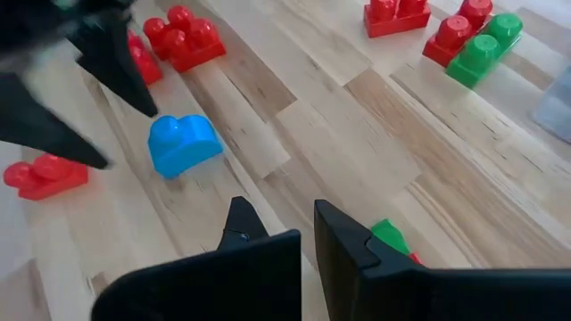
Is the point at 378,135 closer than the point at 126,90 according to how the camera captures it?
No

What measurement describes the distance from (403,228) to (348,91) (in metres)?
0.145

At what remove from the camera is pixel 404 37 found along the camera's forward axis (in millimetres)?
313

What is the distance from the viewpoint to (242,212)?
9.1cm

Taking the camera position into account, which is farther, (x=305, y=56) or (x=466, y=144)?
(x=305, y=56)

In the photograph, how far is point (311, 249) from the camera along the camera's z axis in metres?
0.245

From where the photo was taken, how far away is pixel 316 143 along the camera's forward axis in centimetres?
28.3

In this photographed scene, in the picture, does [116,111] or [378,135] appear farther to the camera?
[116,111]

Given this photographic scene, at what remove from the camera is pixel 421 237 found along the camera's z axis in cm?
23.6

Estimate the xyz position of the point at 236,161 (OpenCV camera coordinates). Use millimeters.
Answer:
(-54, 1, 290)

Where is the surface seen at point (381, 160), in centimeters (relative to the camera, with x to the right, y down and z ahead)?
(8.3, -0.1, 26.6)

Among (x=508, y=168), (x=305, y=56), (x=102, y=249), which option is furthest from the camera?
(x=305, y=56)

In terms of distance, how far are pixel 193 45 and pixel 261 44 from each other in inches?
3.12

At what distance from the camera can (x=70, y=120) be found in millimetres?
347

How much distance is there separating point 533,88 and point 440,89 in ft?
0.267

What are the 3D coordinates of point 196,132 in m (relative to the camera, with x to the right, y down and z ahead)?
(-0.087, -0.027, 0.267)

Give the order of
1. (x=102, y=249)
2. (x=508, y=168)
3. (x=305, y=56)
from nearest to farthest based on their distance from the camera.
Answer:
(x=508, y=168)
(x=102, y=249)
(x=305, y=56)

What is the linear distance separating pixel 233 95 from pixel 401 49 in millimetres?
189

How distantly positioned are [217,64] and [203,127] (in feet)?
0.351

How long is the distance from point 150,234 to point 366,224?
20.2 centimetres

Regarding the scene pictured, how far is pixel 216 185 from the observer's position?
28.3cm

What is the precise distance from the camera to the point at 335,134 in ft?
0.931

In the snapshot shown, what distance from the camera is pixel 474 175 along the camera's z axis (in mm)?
248
